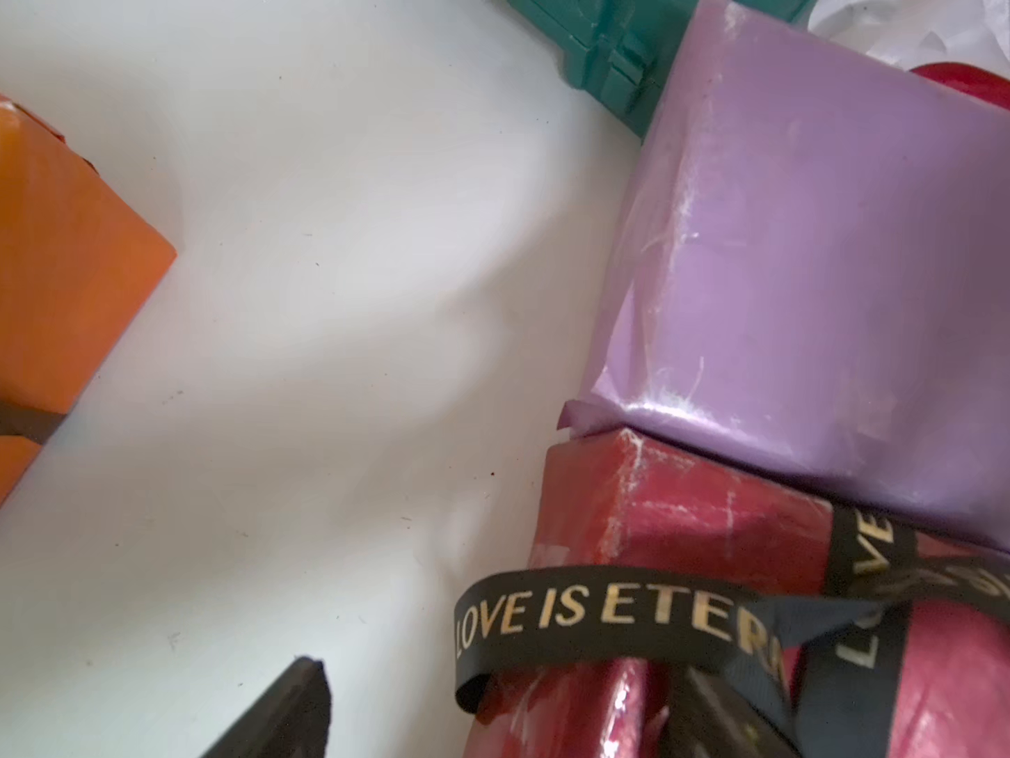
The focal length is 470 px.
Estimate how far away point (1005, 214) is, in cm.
14.4
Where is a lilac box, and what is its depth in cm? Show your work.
Position in the image: (837, 323)
Endpoints: (809, 488), (922, 79)
Size in pixels = sqrt((922 - 809)**2 + (488 - 79)**2) = 424 px
Real size ~ 13.1 cm
Distance = focal length * real size / size in pixels = 470 * 13.1 / 424 = 14.5 cm
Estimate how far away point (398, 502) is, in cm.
18.7
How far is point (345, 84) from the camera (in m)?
0.213
